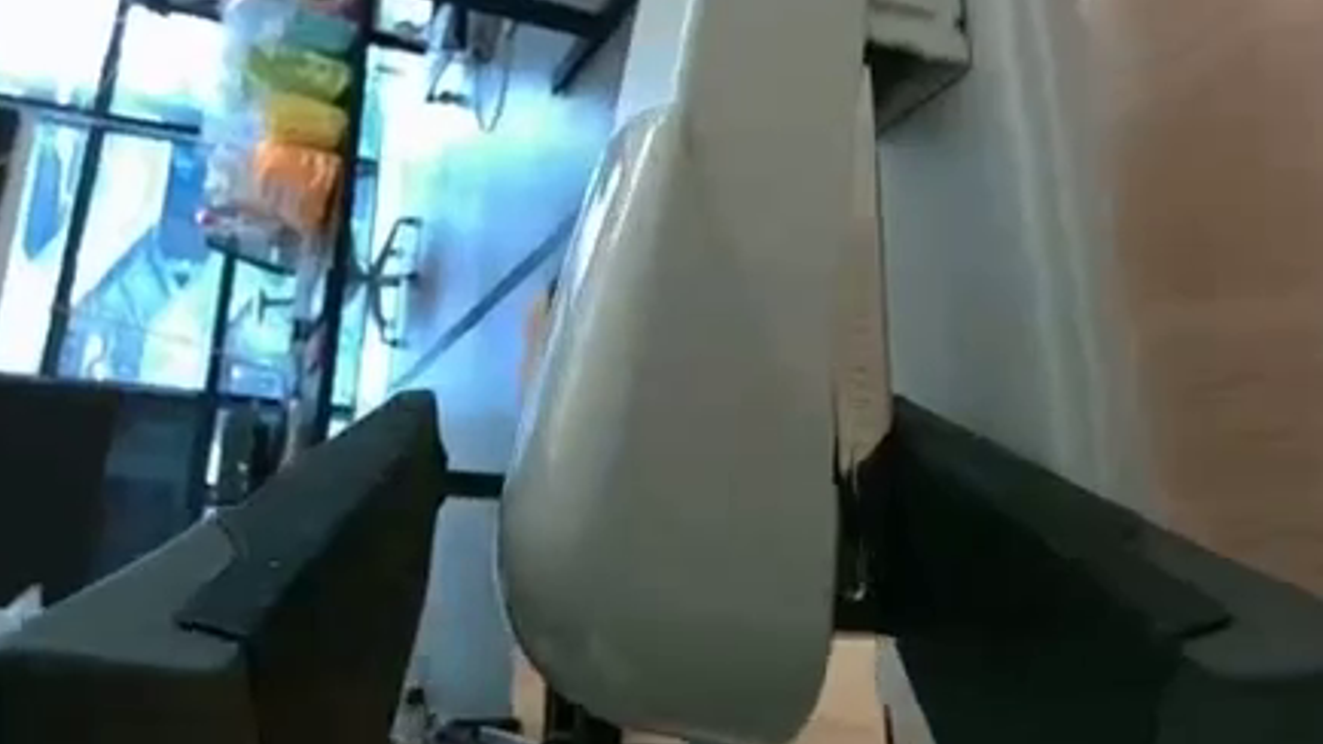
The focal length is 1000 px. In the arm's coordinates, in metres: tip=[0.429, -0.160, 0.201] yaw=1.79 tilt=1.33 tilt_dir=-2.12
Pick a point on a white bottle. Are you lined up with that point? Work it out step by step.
White bottle: pixel (720, 339)
Where the gripper would land if lowered straight down: right of the image
Error right in the image ≈ 0.022 m, after correcting for the viewing angle (in raw pixels, the point is left of the landing spot)
Error up in the image ≈ 0.004 m
Image right, in the arm's axes = (cos(yaw), sin(yaw)) = (cos(1.79), sin(1.79)) = (-0.217, 0.976)
Image up, in the arm's axes = (-sin(yaw), cos(yaw)) = (-0.976, -0.217)
Move = error right * image right + error up * image up = 0.022 * (-0.217, 0.976) + 0.004 * (-0.976, -0.217) = (-0.009, 0.021) m
Goal = tip + move = (0.429, -0.160) + (-0.009, 0.021) = (0.420, -0.139) m
Length of the move = sqrt((-0.009)^2 + 0.021^2) = 0.023 m
Lined up (within 0.02 m)? 0.023 >= 0.02, so no
